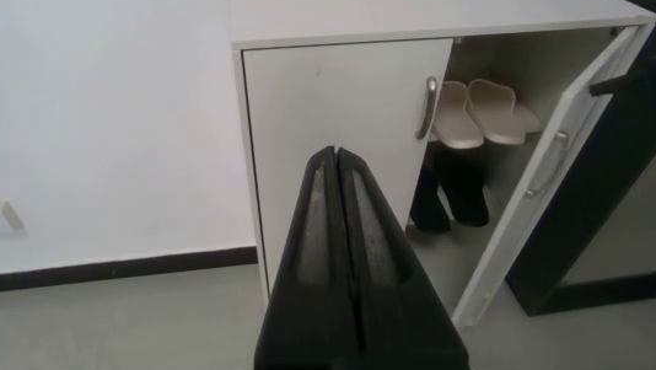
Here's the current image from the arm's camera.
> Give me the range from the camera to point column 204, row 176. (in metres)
0.841 metres.
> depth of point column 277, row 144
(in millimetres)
483 millimetres.
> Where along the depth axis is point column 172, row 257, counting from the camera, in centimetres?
98.5 centimetres.
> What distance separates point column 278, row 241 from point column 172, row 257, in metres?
0.501 metres.
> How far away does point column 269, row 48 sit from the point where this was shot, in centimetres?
40.1 centimetres.
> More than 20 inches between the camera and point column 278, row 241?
Yes.
